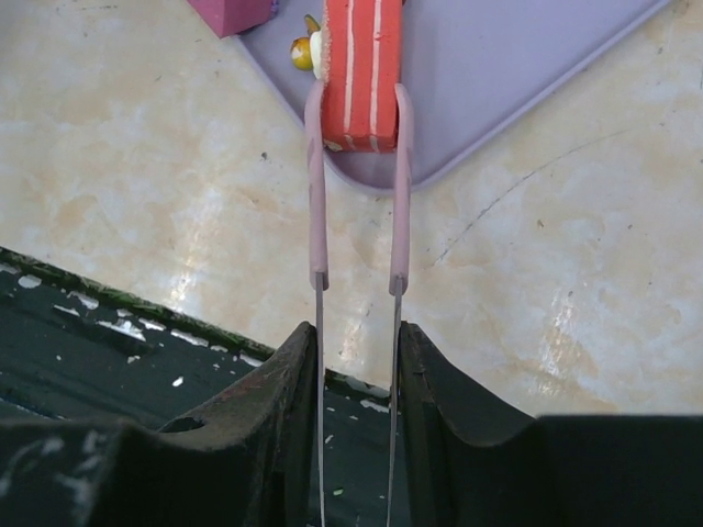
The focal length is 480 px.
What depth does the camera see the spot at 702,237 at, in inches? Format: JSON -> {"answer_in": 7.9}
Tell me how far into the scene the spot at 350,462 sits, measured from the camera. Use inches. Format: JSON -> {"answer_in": 8.5}
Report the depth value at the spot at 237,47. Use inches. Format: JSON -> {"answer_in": 9.4}
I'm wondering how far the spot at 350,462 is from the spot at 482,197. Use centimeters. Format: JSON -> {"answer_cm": 13.6}
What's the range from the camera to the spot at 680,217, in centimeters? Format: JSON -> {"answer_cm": 20.2}
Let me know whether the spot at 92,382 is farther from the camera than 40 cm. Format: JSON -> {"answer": false}
